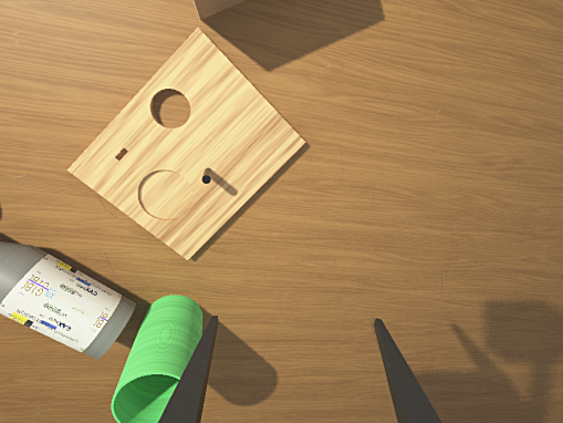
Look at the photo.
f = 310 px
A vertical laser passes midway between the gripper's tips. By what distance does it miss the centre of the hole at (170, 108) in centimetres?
11 cm

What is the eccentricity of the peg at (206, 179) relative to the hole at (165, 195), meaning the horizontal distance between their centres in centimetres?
4 cm

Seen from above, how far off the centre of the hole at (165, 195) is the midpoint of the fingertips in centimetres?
8 cm

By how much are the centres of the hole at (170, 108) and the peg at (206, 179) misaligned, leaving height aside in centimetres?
6 cm

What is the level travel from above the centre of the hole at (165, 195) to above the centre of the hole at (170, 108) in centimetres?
8 cm

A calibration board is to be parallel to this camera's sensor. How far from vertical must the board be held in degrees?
68 degrees

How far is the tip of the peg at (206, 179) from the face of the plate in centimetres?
3 cm

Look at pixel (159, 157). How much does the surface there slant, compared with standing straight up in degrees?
90 degrees

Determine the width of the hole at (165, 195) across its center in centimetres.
5 cm

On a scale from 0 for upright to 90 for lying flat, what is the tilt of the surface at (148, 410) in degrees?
0 degrees

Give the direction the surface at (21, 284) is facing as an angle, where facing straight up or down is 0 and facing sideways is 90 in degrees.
36 degrees

